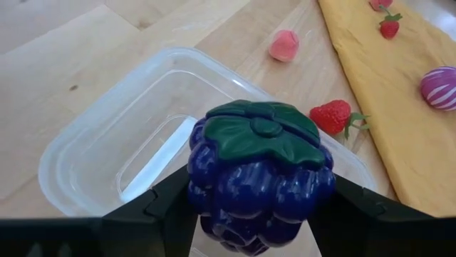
1. After the wrist spins the camera 360 degrees about its viewing axis, where does the purple striped ball appear, right or left? Return JSON.
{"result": "right"}
2. With a gradient filter shading the upper part of the frame, which of the small strawberry at (390, 24) or the purple striped ball receives heavier shading? Return JSON.
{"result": "the small strawberry"}
